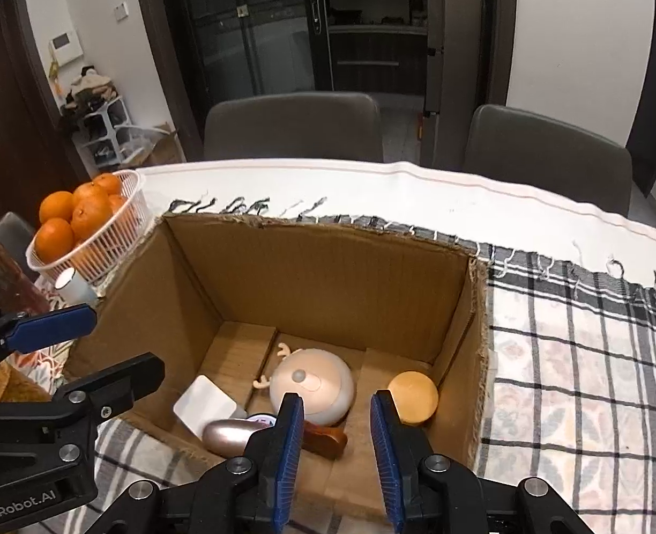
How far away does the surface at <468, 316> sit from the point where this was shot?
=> 169 millimeters
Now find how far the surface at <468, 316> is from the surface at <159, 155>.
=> 1758 millimeters
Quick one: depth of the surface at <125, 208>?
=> 429 millimeters
